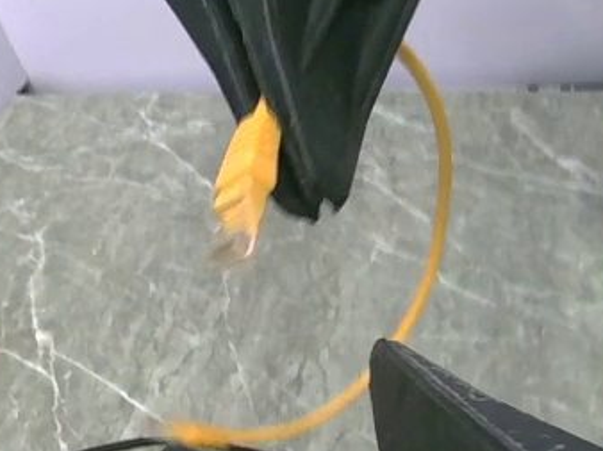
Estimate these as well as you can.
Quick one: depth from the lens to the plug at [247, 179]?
6.4 inches
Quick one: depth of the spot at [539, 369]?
19.2 inches
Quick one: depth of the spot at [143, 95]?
33.1 inches
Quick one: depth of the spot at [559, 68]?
29.8 inches
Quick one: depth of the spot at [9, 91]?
35.4 inches
